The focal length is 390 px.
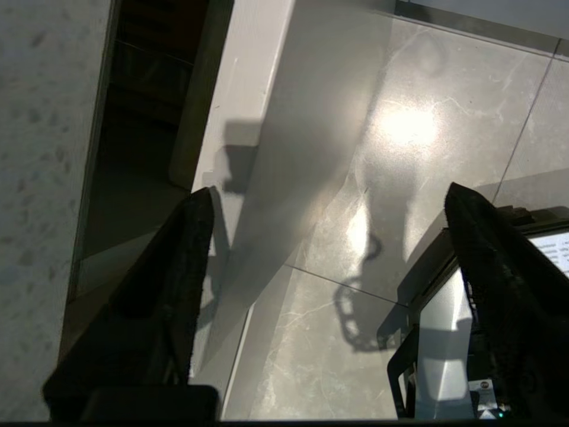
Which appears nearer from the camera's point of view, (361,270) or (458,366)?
(458,366)

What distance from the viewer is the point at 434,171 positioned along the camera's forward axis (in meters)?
0.870

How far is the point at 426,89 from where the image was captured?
810mm

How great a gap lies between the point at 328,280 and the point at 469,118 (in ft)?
1.648

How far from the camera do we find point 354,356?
1031mm

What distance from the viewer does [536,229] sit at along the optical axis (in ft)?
2.172

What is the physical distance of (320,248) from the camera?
3.225 ft

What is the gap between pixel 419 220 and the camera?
0.937 meters

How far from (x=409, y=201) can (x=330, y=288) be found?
0.295 metres

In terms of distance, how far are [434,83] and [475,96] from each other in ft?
0.292

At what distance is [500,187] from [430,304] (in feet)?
1.191

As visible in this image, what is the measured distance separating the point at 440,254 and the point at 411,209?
141mm

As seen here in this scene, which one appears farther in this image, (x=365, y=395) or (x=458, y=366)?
(x=365, y=395)

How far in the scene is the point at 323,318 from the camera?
3.315 ft

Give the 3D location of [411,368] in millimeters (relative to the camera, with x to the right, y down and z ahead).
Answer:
(255, 313, 758)

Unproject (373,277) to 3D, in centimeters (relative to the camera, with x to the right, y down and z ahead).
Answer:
(23.3, 17.0, 100.5)

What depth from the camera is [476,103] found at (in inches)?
31.37

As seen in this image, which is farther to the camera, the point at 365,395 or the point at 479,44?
the point at 365,395

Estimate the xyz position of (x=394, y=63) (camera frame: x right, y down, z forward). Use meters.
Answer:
(0.233, -0.318, 0.811)

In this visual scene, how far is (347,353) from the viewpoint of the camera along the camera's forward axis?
103.3 cm

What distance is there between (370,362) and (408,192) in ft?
1.548
